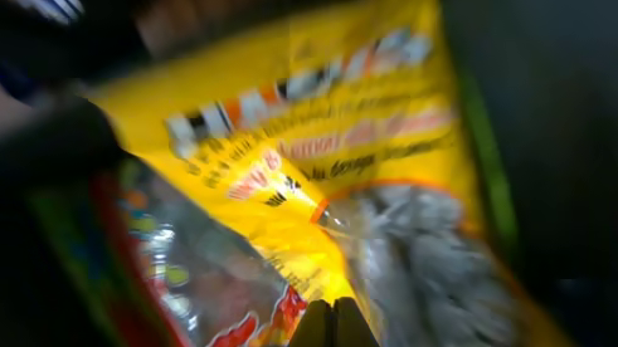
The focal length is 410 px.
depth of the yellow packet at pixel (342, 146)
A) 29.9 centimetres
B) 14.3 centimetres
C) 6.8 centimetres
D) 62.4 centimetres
B
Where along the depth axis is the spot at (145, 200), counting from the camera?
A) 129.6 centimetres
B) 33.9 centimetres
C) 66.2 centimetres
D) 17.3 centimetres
D
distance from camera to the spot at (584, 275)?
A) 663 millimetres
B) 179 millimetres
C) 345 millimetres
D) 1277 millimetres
B
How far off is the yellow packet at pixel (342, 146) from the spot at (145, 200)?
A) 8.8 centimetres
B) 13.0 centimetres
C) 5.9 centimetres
A
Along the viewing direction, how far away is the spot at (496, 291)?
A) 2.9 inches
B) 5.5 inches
B
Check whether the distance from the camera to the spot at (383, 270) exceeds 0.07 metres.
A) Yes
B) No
A
